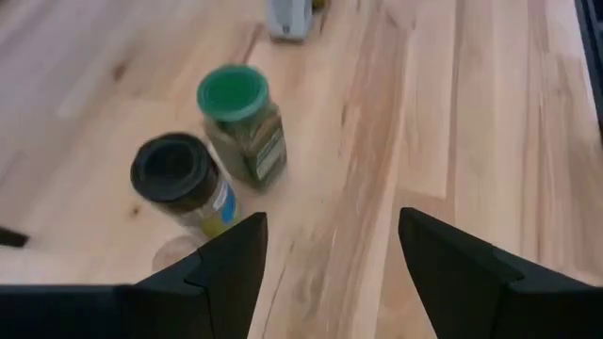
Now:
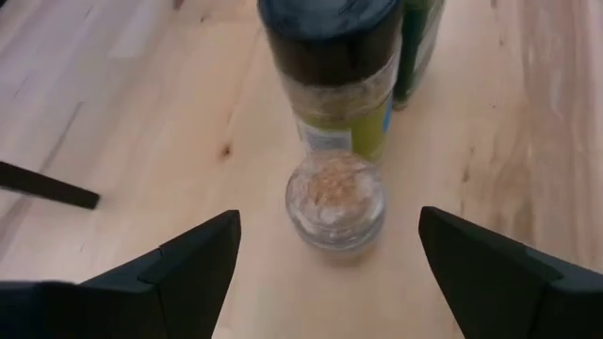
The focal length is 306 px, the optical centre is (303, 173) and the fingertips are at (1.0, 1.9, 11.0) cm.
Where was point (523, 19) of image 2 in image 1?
[358, 136]
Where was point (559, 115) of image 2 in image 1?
[358, 212]
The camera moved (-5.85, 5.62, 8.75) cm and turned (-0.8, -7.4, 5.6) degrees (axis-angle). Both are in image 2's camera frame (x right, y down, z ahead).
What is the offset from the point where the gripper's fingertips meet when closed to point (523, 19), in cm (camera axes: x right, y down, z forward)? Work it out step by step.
Match in image 1: (358, 136)
Lens distortion: small
Corrected for the turn = (358, 136) rotated by (0.8, 7.4, -5.6) degrees = (396, 123)
Parallax in x = 396 − 523 = -127 px
Pixels from centre = 396 − 303 = 93 px
Depth = (focal length × move right − pixels from centre × move ahead) ÷ parallax = (306 × (-5.85) − 93 × 8.75) ÷ (-127) = (-1790.1 − 813.75) ÷ (-127) = -2603.85 ÷ (-127) = 20.5 cm
Right of the camera ≈ 14.9 cm
Down from the camera ≈ -10.4 cm
From the fingertips = (right, down, depth) − fingertips = (14.9, -10.4, 20.5) − (1.0, 1.9, 11.0) = (13.9, -12.3, 9.5) cm
Between the fingers? no
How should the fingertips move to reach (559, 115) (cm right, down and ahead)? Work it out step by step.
Match in image 1: (358, 212)
Lens distortion: small
Corrected for the turn = (358, 212) rotated by (0.8, 7.4, -5.6) degrees = (403, 201)
Parallax in x = 403 − 559 = -156 px
Pixels from centre = 403 − 303 = 100 px
Depth = (focal length × move right − pixels from centre × move ahead) ÷ parallax = (306 × (-5.85) − 100 × 8.75) ÷ (-156) = (-1790.1 − 875) ÷ (-156) = -2665.1 ÷ (-156) = 17.1 cm
Right of the camera ≈ 14.5 cm
Down from the camera ≈ -3.3 cm
From the fingertips = (right, down, depth) − fingertips = (14.5, -3.3, 17.1) − (1.0, 1.9, 11.0) = (13.5, -5.2, 6.1) cm
Between the fingers? no
